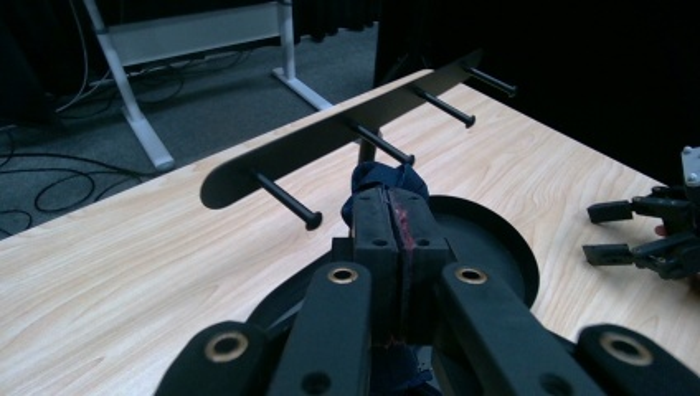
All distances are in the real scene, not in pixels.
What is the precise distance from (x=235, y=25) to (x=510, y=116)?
52.10 inches

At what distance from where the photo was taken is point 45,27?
134.3 cm

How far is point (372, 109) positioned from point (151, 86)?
1.82 metres

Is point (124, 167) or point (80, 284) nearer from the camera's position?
point (80, 284)

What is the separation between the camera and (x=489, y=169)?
0.47 m

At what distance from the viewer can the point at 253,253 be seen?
1.166 feet

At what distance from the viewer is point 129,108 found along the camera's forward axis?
1.38 m

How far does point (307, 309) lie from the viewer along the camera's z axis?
2.42 inches

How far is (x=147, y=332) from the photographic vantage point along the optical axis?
0.29m

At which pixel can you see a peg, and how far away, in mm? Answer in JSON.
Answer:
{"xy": [284, 200], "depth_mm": 149}

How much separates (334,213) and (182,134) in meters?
1.28

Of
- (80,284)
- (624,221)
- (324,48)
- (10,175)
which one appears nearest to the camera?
(80,284)

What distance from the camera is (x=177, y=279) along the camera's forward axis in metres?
0.33

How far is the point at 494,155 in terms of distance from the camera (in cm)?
49.2

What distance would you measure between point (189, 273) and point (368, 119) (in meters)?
0.24

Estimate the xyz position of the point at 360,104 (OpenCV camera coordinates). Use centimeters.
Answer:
(0.6, -5.1, 19.5)

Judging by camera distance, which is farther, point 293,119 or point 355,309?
point 293,119

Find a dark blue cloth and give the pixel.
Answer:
(380, 179)

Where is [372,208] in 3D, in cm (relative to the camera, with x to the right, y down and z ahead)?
(0.6, 0.3, 10.2)
